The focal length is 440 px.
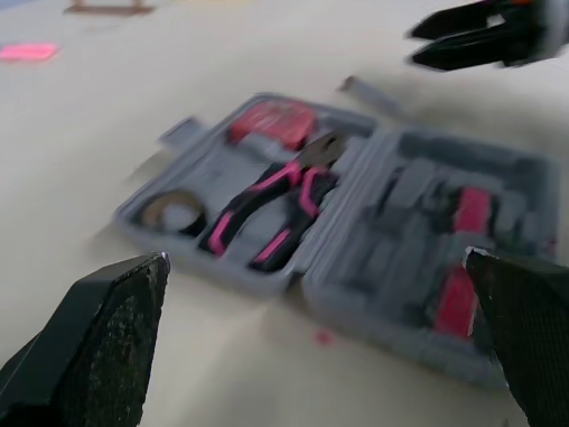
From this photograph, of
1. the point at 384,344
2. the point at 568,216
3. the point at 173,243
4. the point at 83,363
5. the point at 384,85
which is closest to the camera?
the point at 83,363

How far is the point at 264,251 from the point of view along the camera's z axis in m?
0.237

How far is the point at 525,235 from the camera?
0.262 metres

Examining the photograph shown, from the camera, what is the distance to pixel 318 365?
202mm

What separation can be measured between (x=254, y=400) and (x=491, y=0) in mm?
333

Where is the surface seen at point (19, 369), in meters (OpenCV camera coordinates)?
(-0.035, 0.021, 0.057)

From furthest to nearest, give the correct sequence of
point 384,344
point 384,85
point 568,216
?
point 384,85, point 568,216, point 384,344

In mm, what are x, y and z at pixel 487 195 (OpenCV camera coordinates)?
(131, -11, 282)

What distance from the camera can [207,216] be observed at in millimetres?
264

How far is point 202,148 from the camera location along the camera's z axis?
0.316m

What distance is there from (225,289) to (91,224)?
10.0cm

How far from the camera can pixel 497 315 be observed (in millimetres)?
91

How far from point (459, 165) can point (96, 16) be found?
532mm

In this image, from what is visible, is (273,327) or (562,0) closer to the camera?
(273,327)

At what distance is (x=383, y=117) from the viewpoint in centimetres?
38.9

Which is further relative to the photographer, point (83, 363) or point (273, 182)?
point (273, 182)

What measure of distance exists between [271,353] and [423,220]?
12.9 cm

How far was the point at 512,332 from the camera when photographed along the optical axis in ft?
0.277

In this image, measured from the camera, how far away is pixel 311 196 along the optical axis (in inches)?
10.89

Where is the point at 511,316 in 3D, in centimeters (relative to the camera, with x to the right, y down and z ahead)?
(4.4, 2.0, 8.5)

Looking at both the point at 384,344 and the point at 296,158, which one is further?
the point at 296,158

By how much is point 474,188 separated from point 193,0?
1.795ft
